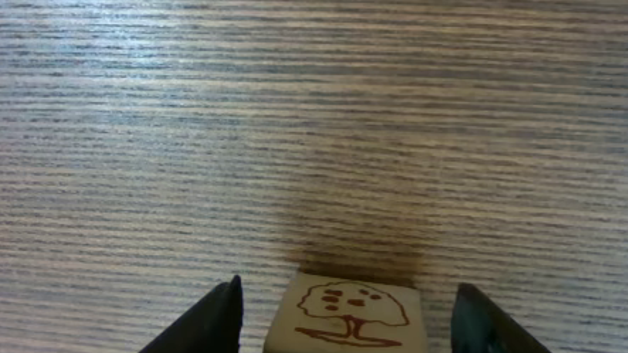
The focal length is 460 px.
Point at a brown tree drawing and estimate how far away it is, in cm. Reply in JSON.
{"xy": [356, 302], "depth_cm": 9.9}
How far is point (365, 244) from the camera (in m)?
0.11
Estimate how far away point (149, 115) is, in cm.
10.9
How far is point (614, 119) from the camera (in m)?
0.10
